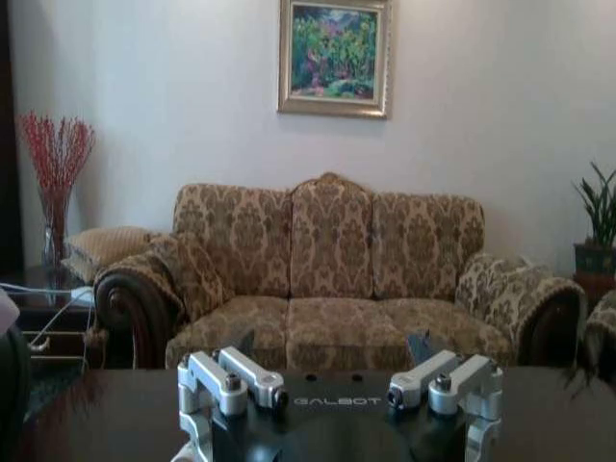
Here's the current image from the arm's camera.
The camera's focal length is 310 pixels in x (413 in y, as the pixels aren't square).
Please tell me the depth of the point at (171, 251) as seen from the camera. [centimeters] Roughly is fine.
The depth is 160 cm.
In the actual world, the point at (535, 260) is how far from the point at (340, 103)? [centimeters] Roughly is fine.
It's about 185 cm.
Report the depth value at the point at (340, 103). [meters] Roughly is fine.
The depth is 2.39 m.
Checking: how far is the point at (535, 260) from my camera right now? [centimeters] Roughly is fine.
Close to 253 cm.
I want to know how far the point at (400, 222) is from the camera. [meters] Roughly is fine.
Around 2.12 m.
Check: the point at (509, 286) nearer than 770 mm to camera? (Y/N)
N
